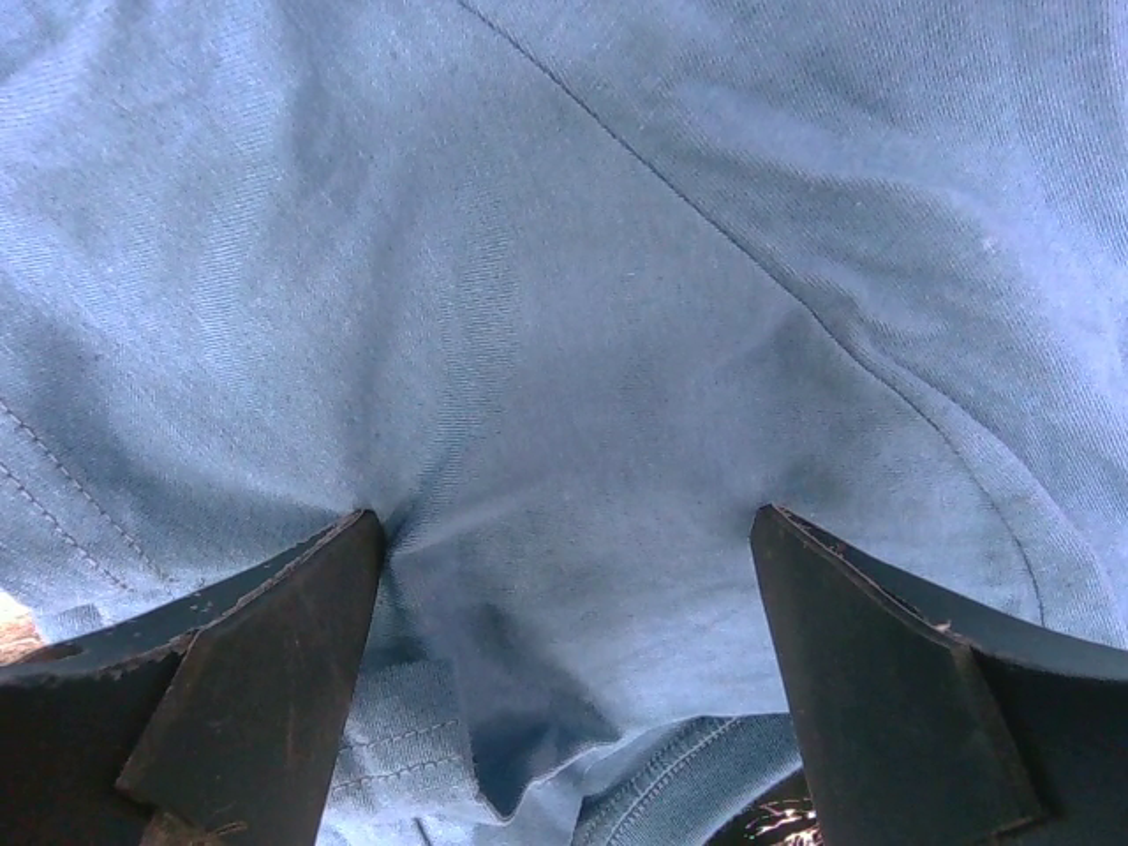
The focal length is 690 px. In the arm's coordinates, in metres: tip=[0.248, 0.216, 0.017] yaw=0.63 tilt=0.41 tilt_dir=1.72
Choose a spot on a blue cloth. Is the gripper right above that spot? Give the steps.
Blue cloth: at (561, 286)
Going straight down, the gripper lands at: (562, 520)
Error right in the picture ≈ 0.001 m
Error up in the picture ≈ 0.050 m
Picture right, in the arm's axes = (cos(yaw), sin(yaw)) = (cos(0.63), sin(0.63)) = (0.808, 0.589)
Picture up, in the arm's axes = (-sin(yaw), cos(yaw)) = (-0.589, 0.808)
Move = error right · picture right + error up · picture up = 0.001 · (0.808, 0.589) + 0.050 · (-0.589, 0.808) = (-0.029, 0.041) m
Target = tip + move = (0.248, 0.216) + (-0.029, 0.041) = (0.219, 0.257) m
Distance to move = √((-0.029)² + 0.041²) = 0.050 m
Lined up (within 0.02 m)? 0.050 ≥ 0.02, so no
